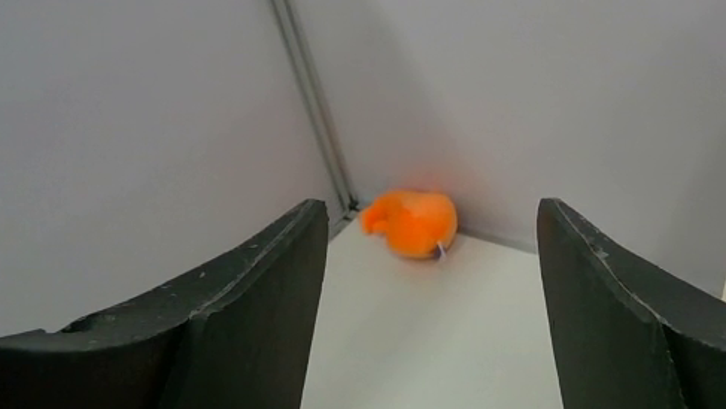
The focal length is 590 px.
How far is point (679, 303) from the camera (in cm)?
8.2
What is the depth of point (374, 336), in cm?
85.2
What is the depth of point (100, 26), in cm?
74.6
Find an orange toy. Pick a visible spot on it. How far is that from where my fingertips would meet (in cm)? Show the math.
Where the fingertips would meet: pixel (430, 209), depth ≈ 14.9 cm
Orange toy: pixel (418, 223), depth ≈ 93.2 cm
Ahead = object depth - fingertip depth = 93.2 - 14.9 = 78.3 cm
Right of the fingertips ≈ -4.0 cm
Down from the fingertips ≈ 12.7 cm
Straight-line distance = √(ahead² + right² + down²) = √(78.3² + (-4.0)² + 12.7²) = 79.4 cm
